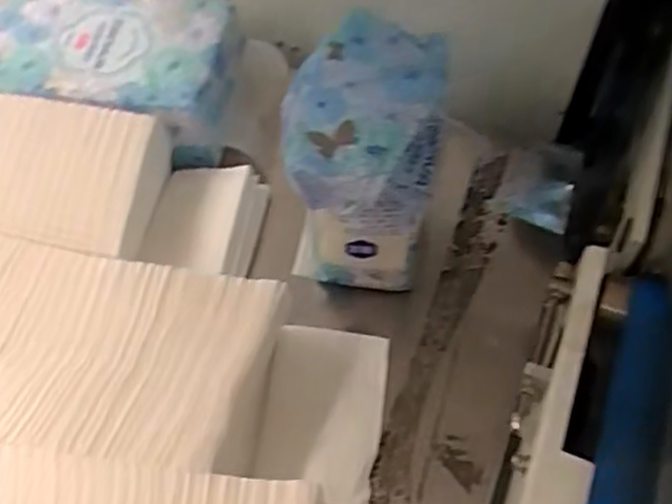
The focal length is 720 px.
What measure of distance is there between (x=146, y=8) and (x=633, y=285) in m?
0.50

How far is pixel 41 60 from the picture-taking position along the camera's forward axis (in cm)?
67.7

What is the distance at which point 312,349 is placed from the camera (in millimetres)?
581

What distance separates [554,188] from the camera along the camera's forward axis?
2.339 ft

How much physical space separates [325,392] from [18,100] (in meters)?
0.38

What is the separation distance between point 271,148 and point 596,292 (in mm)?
303

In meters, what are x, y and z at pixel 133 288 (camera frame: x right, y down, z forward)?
(-0.150, 0.027, 0.534)

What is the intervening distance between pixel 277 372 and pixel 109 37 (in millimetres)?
365

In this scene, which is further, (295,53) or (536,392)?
(295,53)

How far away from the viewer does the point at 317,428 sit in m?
0.54

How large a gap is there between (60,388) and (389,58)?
33.7 centimetres

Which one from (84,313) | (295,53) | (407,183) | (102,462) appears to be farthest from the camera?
(295,53)

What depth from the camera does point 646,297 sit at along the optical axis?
0.56 meters

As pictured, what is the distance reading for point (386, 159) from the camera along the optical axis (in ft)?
1.61

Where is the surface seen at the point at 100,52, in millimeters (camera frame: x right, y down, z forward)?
(-219, -186, 670)

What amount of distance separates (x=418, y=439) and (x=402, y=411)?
0.02 metres

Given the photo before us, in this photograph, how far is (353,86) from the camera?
53.5 cm

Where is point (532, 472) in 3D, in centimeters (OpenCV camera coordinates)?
(13.2, 14.9, 48.6)

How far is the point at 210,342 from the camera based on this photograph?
51.2 cm

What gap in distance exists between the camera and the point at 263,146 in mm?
656

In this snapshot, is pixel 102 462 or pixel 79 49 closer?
pixel 102 462

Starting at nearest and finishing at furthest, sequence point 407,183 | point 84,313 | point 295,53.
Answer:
point 84,313 → point 407,183 → point 295,53
